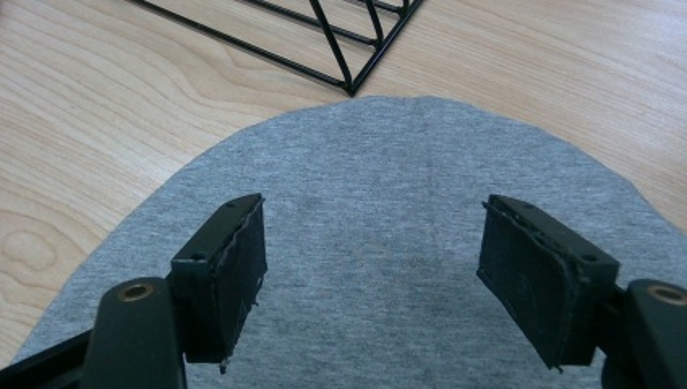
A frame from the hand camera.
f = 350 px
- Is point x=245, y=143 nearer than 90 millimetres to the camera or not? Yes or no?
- no
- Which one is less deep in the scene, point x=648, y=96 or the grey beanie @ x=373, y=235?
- the grey beanie @ x=373, y=235
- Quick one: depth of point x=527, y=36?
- 188 millimetres
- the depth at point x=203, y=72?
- 179 millimetres
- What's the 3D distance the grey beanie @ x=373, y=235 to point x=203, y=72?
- 122 millimetres
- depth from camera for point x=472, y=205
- 135 millimetres
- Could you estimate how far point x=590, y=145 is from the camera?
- 156 millimetres
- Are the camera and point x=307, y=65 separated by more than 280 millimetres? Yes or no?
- no
